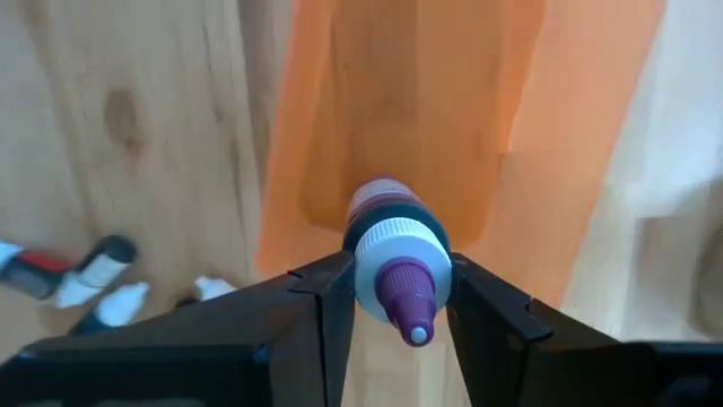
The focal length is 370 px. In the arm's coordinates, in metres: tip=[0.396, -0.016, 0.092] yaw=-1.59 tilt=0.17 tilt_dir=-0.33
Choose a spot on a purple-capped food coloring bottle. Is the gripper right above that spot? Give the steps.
Purple-capped food coloring bottle: at (389, 254)
Spot straight below the gripper: (405, 266)
Error right in the picture ≈ -0.006 m
Error up in the picture ≈ 0.008 m
Picture right, in the arm's axes = (cos(yaw), sin(yaw)) = (cos(-1.59), sin(-1.59)) = (-0.019, -1.000)
Picture up, in the arm's axes = (-sin(yaw), cos(yaw)) = (1.000, -0.019)
Move = error right × picture right + error up × picture up = -0.006 × (-0.019, -1.000) + 0.008 × (1.000, -0.019) = (0.008, 0.006) m
Goal = tip + move = (0.396, -0.016) + (0.008, 0.006) = (0.404, -0.010) m
Length of the move = √(0.008² + 0.006²) = 0.010 m
Lined up (within 0.02 m)? 0.010 < 0.02, so yes
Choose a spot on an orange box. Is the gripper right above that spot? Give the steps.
Orange box: at (429, 102)
Spot straight below the gripper: (405, 266)
Error right in the picture ≈ 0.025 m
Error up in the picture ≈ 0.053 m
Picture right, in the arm's axes = (cos(yaw), sin(yaw)) = (cos(-1.59), sin(-1.59)) = (-0.019, -1.000)
Picture up, in the arm's axes = (-sin(yaw), cos(yaw)) = (1.000, -0.019)
Move = error right × picture right + error up × picture up = 0.025 × (-0.019, -1.000) + 0.053 × (1.000, -0.019) = (0.053, -0.026) m
Goal = tip + move = (0.396, -0.016) + (0.053, -0.026) = (0.449, -0.042) m
Length of the move = √(0.053² + (-0.026)²) = 0.059 m
Lined up (within 0.02 m)? 0.059 ≥ 0.02, so no
